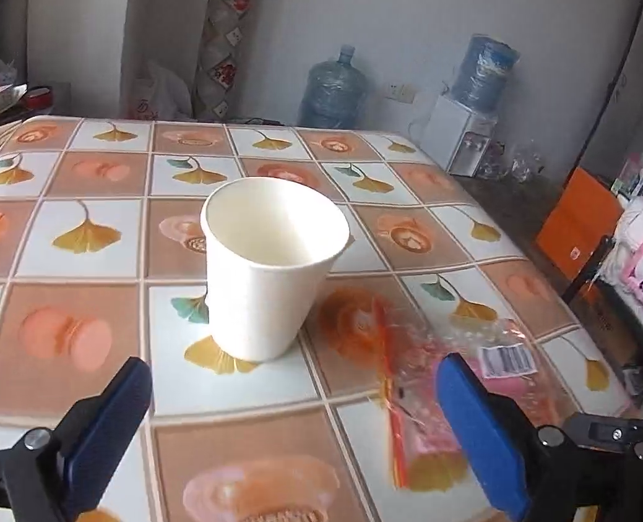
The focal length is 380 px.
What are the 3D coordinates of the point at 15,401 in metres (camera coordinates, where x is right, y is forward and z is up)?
(-0.155, 0.138, -0.073)

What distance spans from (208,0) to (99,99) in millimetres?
684

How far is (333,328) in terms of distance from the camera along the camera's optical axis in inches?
9.75

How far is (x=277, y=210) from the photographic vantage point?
0.20m

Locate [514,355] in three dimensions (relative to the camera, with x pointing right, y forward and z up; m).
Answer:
(0.154, 0.267, -0.075)

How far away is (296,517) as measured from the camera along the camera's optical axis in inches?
5.82

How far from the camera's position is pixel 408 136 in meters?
1.94

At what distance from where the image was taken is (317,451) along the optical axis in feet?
0.58

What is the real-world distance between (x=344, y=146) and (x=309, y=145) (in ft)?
0.16

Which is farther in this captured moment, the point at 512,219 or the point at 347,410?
the point at 512,219

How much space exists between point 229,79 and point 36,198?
1225 millimetres

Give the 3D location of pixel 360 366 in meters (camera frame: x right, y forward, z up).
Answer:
(0.025, 0.229, -0.065)

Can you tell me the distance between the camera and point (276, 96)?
1.58m

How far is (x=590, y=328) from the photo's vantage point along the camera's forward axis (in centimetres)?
120.3

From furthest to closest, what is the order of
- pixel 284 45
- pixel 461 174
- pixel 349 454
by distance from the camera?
1. pixel 461 174
2. pixel 284 45
3. pixel 349 454

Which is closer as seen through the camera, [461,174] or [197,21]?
[197,21]

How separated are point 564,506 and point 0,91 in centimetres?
80.2

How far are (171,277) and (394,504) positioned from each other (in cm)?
19.5

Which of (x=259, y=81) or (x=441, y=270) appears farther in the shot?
(x=259, y=81)

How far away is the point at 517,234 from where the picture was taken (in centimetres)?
162.1

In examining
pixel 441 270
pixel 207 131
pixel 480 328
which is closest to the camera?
pixel 480 328

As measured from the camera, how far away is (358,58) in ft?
5.14

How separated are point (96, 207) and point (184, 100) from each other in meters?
1.13
